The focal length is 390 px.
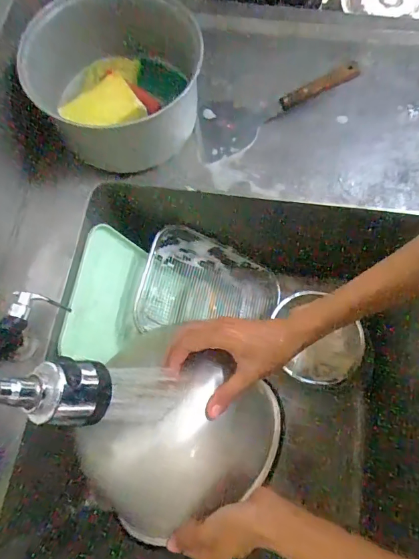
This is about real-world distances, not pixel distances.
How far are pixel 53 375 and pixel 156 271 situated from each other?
0.469 metres

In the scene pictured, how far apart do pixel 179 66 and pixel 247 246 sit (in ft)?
1.055

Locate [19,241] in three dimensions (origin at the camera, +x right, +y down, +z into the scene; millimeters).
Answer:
(-278, -56, 576)

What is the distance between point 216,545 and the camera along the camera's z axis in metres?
0.377

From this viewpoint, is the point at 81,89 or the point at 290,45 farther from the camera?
the point at 290,45

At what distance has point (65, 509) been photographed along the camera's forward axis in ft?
1.603

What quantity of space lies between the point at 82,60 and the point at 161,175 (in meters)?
0.215

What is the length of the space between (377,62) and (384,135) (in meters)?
0.141

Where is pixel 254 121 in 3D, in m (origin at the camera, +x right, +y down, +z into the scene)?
(0.072, -0.253, 0.620)

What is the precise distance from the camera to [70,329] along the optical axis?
2.040ft

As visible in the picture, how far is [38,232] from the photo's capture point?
1.920ft

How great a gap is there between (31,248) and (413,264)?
50.5 cm

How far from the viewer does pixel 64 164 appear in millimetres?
563

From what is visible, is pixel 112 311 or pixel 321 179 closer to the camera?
pixel 321 179

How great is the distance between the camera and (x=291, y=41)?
66.4 cm

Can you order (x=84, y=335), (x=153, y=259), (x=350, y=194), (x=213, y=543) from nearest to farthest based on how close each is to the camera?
(x=213, y=543), (x=350, y=194), (x=84, y=335), (x=153, y=259)

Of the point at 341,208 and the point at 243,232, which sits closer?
the point at 341,208

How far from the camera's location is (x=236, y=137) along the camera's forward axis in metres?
0.608

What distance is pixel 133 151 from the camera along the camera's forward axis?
0.572m

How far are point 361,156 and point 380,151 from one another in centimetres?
3.0

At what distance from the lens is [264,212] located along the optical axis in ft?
2.023

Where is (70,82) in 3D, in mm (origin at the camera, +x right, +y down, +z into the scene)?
(-216, -306, 603)

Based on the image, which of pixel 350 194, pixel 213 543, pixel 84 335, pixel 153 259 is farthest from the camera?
pixel 153 259
